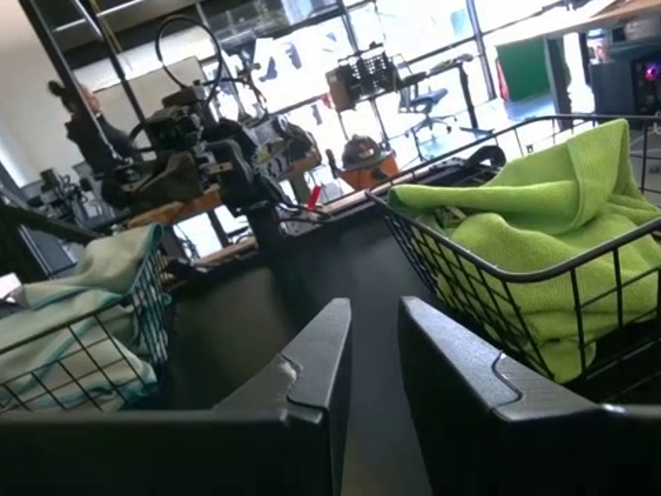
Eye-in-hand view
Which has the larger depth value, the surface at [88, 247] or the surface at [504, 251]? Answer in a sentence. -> It would be the surface at [88, 247].
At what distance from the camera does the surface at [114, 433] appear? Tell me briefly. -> Looks like 0.035 m.
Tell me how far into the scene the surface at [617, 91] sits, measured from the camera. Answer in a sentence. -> I'd estimate 3.290 m.
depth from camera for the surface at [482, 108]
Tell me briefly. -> Roughly 3.730 m from the viewpoint.
